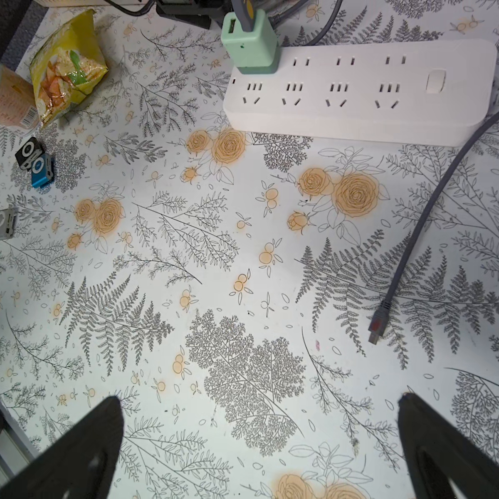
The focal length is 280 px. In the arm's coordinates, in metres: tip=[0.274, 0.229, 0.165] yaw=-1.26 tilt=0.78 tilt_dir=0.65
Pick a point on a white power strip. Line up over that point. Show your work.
White power strip: at (407, 92)
Spot straight below the gripper: (316, 365)
Offset right in the picture ~ 0.088 m
Offset up in the picture ~ 0.203 m
Picture right, in the arm's axes = (cos(yaw), sin(yaw)) = (cos(-1.26), sin(-1.26)) = (0.306, -0.952)
Picture up, in the arm's axes = (-sin(yaw), cos(yaw)) = (0.952, 0.306)
Move = offset right * picture right + offset up * picture up = 0.088 * (0.306, -0.952) + 0.203 * (0.952, 0.306) = (0.220, -0.022) m
New position = tip + move = (0.274, 0.229) + (0.220, -0.022) = (0.494, 0.207) m
Distance to move = sqrt(0.220**2 + (-0.022)**2) = 0.221 m
Lined up before moving (within 0.02 m)? 0.221 >= 0.02, so no
